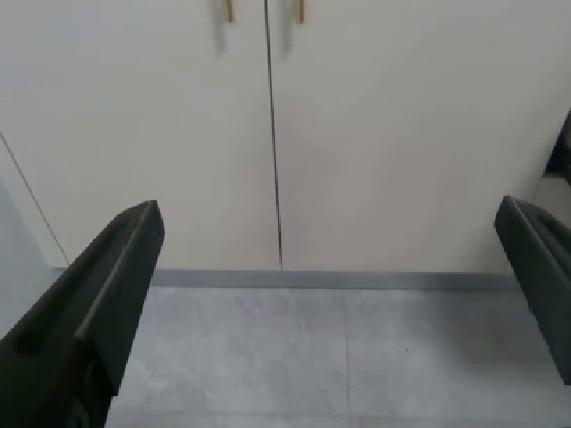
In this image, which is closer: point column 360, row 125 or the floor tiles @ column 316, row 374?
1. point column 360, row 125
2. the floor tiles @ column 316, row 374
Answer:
1
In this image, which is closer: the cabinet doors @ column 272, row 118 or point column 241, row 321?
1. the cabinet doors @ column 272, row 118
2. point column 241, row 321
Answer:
1
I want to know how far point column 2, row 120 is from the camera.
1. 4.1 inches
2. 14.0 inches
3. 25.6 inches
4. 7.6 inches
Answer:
3
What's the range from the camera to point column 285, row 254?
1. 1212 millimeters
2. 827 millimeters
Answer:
2
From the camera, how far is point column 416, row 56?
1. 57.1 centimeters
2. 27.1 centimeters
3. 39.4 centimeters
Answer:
1
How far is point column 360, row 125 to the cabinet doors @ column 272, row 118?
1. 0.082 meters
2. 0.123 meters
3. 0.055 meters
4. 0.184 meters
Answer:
2
